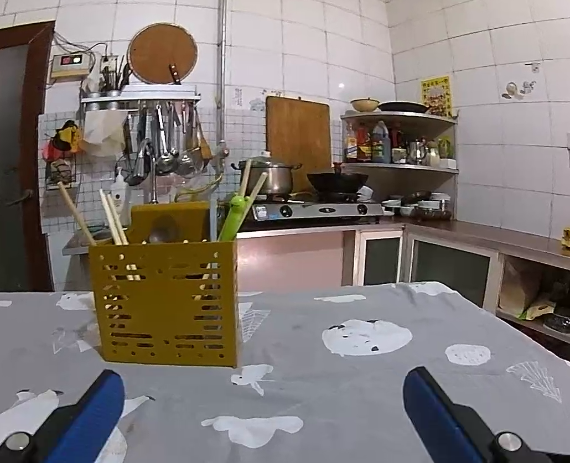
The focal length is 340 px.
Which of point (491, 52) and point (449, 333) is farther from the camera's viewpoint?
point (491, 52)

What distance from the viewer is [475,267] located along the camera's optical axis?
132.4cm

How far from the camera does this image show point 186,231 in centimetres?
38.9

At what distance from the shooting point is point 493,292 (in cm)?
123.5

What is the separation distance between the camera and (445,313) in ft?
1.51

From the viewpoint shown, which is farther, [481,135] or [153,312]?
[481,135]

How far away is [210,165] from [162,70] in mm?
581

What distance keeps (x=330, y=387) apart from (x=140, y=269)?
215mm

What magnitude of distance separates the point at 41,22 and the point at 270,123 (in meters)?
1.44

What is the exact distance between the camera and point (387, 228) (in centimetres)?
163.2

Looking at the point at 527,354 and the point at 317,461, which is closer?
the point at 317,461

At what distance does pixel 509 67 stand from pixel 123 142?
2137 millimetres

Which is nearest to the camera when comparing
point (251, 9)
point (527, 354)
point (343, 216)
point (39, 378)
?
point (39, 378)

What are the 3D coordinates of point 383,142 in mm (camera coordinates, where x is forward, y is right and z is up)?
(2050, 621, 567)

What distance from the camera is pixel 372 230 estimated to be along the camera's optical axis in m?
1.58

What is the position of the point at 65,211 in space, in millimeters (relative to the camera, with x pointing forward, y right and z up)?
(1419, -1068, 126)

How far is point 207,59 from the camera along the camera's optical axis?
5.497 ft

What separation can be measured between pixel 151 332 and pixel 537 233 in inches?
76.65

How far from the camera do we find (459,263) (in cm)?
140.8

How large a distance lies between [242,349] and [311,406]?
12.6 cm

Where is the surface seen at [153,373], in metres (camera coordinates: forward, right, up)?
(0.303, -0.133, -0.141)

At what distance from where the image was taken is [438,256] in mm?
1519

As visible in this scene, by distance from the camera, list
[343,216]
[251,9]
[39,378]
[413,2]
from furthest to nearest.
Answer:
[413,2] > [251,9] > [343,216] > [39,378]
